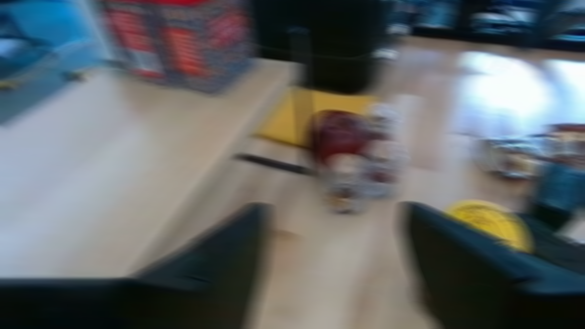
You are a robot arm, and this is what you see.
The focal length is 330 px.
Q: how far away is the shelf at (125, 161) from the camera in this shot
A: 22.3 cm
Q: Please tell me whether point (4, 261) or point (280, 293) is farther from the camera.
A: point (280, 293)
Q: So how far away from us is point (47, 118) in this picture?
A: 26.8 cm
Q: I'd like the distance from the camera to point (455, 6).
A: 60.8 cm
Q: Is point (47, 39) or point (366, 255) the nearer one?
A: point (366, 255)
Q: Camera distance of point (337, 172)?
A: 32.3 cm
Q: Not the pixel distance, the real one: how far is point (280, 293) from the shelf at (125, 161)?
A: 17.5 cm
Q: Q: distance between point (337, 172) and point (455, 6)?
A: 49.8 cm
